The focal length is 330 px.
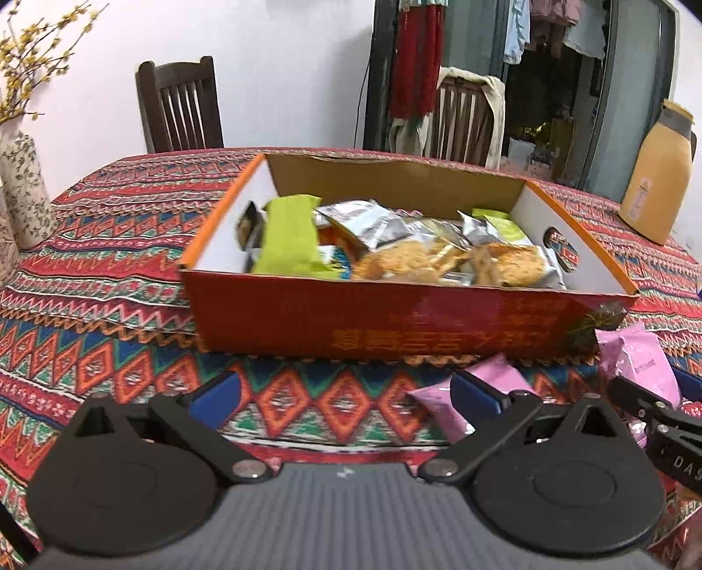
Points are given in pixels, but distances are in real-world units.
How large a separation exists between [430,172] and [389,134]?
1299 millimetres

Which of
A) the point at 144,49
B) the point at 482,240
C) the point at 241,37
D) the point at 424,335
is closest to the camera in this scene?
the point at 424,335

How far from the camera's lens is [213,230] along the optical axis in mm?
204

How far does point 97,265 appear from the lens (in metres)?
0.274

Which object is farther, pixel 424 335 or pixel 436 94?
pixel 436 94

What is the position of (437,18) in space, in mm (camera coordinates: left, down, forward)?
(-385, -1166, 991)

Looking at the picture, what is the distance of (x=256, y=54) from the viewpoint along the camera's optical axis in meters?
1.288

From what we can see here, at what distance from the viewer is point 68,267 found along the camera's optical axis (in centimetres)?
26.9

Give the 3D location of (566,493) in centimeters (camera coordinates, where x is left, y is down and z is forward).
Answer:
(-4.1, 3.8, 4.3)

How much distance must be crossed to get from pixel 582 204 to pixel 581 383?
505 mm

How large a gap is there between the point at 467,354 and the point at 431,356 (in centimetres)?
2.5

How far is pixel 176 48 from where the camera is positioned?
2.193 feet

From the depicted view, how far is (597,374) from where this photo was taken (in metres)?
0.206

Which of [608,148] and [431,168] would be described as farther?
[608,148]

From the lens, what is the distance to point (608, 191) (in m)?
1.861

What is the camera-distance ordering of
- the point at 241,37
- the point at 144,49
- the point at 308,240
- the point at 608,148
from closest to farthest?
the point at 308,240
the point at 144,49
the point at 241,37
the point at 608,148

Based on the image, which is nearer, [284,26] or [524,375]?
[524,375]

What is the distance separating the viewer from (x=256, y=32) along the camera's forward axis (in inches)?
47.66

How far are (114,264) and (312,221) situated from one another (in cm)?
21.9

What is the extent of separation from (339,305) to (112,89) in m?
0.763

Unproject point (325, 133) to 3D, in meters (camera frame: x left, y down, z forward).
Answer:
(0.120, -0.912, 1.725)

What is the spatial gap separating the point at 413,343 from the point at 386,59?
1.593 metres

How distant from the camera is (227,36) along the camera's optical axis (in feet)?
3.111
